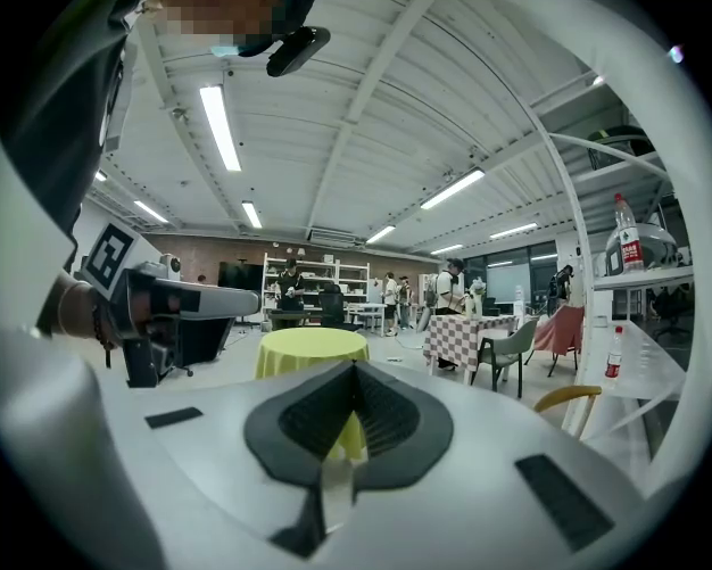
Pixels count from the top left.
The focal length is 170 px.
> I'm checking: the point at (313, 163) further than 20 feet from the camera?
no
> Order the point at (399, 191) and the point at (400, 168) by distance to the camera: which is closest?
point at (400, 168)
> Do you think the point at (270, 246) or the point at (483, 160) is closer to the camera?
point at (483, 160)
> Is the point at (270, 233) less than 10 feet away from where the picture was taken?
no
